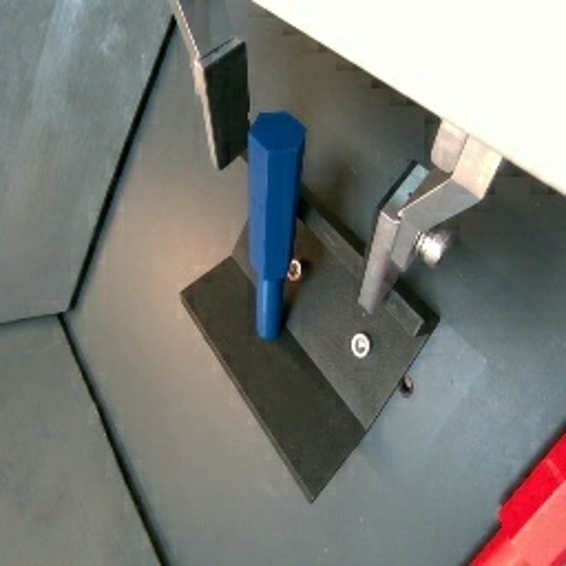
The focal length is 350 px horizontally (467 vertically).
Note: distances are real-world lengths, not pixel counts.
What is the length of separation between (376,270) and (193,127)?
20.4 cm

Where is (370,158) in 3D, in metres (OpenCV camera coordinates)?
(0.053, -0.052, 0.193)

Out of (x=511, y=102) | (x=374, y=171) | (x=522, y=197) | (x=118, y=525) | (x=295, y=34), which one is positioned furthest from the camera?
(x=118, y=525)

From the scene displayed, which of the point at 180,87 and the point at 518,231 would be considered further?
the point at 180,87

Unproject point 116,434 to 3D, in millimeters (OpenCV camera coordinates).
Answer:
(-144, 102, 307)

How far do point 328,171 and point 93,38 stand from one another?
0.22 m

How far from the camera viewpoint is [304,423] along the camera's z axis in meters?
0.18

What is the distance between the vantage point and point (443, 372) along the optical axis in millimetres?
169

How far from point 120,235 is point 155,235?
0.163ft

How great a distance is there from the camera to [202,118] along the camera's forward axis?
26.5 centimetres

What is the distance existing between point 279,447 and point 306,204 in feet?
0.30

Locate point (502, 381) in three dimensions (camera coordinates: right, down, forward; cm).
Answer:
(10.3, 3.4, 15.5)

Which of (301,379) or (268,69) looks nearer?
(301,379)

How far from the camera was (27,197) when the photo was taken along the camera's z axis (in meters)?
0.31

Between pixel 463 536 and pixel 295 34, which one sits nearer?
pixel 463 536

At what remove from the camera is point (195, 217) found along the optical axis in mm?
264

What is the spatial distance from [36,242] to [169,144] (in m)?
0.15

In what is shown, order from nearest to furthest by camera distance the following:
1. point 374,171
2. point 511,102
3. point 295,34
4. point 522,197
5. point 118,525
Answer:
point 511,102, point 522,197, point 374,171, point 295,34, point 118,525

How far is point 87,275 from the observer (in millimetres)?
343

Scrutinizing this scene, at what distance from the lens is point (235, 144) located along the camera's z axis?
0.16 metres

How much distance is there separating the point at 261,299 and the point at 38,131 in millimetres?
251

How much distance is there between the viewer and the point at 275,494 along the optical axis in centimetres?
21.7

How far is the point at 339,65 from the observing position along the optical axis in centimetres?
20.5
